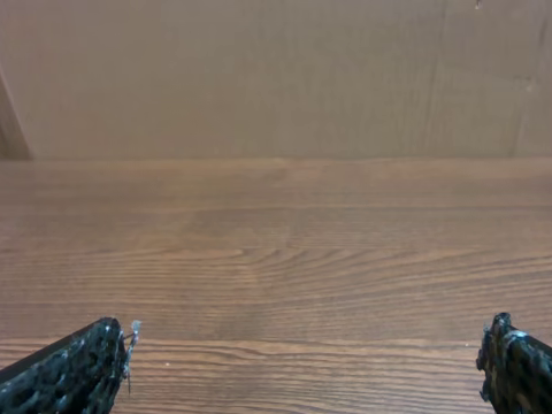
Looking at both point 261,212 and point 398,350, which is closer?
point 398,350

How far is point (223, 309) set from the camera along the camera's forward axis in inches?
13.28

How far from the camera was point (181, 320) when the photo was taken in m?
0.33

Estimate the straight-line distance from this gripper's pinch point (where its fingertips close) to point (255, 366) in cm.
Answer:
20.8

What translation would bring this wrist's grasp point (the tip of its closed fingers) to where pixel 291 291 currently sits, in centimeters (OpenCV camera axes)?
(0.7, 4.5, 25.5)

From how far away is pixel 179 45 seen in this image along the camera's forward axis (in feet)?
1.84

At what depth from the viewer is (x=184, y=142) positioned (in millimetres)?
637

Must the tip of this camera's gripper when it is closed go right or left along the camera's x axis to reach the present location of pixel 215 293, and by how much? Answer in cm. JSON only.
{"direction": "left", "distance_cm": 6.3}

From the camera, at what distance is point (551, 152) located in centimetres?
57.1

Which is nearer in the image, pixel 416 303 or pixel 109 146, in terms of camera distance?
pixel 416 303

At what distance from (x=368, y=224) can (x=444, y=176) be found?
17.8 cm

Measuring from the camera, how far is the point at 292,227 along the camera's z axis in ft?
1.46

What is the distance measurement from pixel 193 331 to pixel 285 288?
9.0cm

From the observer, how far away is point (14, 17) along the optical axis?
57.6cm

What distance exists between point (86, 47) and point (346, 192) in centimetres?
44.4

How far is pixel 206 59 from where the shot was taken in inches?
22.35

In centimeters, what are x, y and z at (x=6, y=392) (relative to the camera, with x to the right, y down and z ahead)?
(-4.4, 3.1, 6.5)

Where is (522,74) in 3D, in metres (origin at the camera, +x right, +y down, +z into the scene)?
(0.366, -0.198, 0.520)

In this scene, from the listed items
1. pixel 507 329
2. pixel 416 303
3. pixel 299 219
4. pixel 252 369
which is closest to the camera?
pixel 507 329

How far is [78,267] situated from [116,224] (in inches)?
3.26

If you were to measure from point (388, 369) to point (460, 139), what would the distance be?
442 mm

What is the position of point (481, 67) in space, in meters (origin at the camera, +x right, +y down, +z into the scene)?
(0.303, -0.206, 0.523)

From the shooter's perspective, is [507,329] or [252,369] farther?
[252,369]

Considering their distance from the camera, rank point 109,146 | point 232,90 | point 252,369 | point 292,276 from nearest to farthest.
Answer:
1. point 252,369
2. point 292,276
3. point 232,90
4. point 109,146

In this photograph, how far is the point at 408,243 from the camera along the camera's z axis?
1.308 feet

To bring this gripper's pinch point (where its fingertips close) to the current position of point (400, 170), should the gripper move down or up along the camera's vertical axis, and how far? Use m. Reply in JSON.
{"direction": "up", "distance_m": 0.089}

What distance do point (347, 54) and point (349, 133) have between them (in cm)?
12.1
